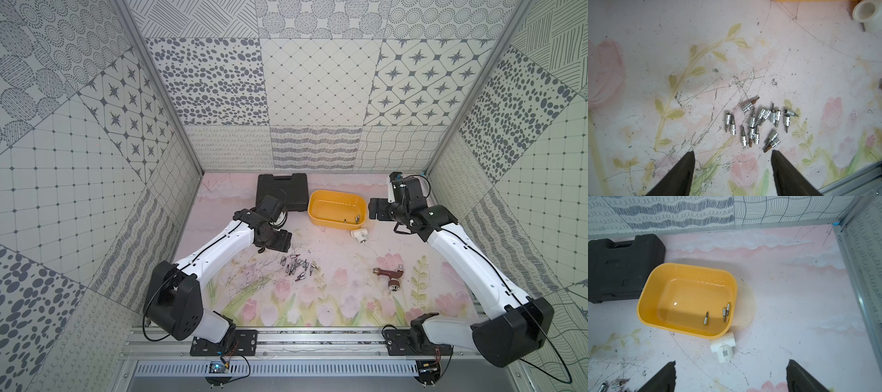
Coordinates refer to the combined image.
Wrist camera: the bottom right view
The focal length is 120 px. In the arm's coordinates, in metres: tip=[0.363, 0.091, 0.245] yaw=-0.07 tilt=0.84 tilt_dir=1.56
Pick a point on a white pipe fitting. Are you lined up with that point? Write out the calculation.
White pipe fitting: at (723, 348)
Where the gripper would land if lowered vertically: (735, 355)
Offset right in the picture ≈ -0.029 m
Offset up in the picture ≈ 0.015 m
Picture right, in the arm's axes = (cos(yaw), sin(yaw)) = (cos(-0.07), sin(-0.07)) = (0.998, -0.070)
Picture up, in the arm's axes = (-sin(yaw), cos(yaw)) = (0.070, 0.998)
Move = offset right · picture right + offset up · picture up = -0.029 · (0.998, -0.070) + 0.015 · (0.070, 0.998) = (-0.028, 0.017) m
Target = tip + move = (0.363, 0.091) + (-0.028, 0.017) = (0.335, 0.108) m
Length of the move = √((-0.028)² + 0.017²) = 0.033 m
Lined up (within 0.02 m)? 0.033 ≥ 0.02, so no
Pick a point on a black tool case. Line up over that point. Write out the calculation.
Black tool case: at (612, 268)
Where the gripper would land if lowered vertically: (735, 355)
Offset right in the picture ≈ -0.353 m
Offset up in the picture ≈ 0.211 m
Picture right, in the arm's axes = (cos(yaw), sin(yaw)) = (cos(-0.07), sin(-0.07)) = (0.998, -0.070)
Picture up, in the arm's axes = (-sin(yaw), cos(yaw)) = (0.070, 0.998)
Move = offset right · picture right + offset up · picture up = -0.353 · (0.998, -0.070) + 0.211 · (0.070, 0.998) = (-0.338, 0.235) m
Target = tip + move = (0.363, 0.091) + (-0.338, 0.235) = (0.025, 0.326) m
Length of the move = √((-0.338)² + 0.235²) = 0.412 m
Lined up already (within 0.02 m)? 0.412 ≥ 0.02, so no
